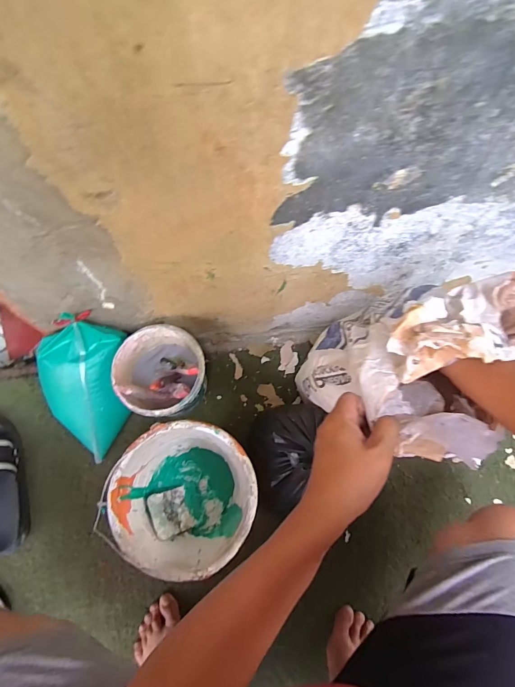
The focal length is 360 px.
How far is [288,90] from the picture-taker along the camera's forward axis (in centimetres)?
31.2

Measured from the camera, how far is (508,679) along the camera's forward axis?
0.43 meters

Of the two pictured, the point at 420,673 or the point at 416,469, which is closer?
the point at 420,673

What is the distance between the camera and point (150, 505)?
27.16 inches

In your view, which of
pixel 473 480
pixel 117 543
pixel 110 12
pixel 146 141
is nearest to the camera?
pixel 110 12

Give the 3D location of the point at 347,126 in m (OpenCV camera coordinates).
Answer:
(0.087, -0.210, 0.350)

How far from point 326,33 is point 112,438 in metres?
0.76

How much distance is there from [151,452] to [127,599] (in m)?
0.31

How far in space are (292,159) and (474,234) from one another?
33.3 cm

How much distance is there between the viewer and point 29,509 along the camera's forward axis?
2.477 feet

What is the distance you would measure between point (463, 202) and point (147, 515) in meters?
0.73

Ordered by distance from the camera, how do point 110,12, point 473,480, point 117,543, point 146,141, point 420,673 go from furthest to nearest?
point 473,480 > point 117,543 > point 420,673 > point 146,141 > point 110,12

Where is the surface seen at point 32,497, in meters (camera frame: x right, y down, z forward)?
(-0.483, 0.329, 0.774)

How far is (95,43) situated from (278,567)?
1.395 feet

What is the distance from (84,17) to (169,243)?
0.27 m

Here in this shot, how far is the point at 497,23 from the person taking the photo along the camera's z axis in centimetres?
27.8

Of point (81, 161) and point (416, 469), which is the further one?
point (416, 469)

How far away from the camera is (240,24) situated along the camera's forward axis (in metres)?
0.26

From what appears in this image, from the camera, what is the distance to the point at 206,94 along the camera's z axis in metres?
0.31

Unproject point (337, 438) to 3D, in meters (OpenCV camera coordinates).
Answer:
(0.072, 0.085, 0.327)

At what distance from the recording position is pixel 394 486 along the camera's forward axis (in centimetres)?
71.9

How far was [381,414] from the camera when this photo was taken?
34.1 centimetres

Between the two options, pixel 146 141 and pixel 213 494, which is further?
pixel 213 494
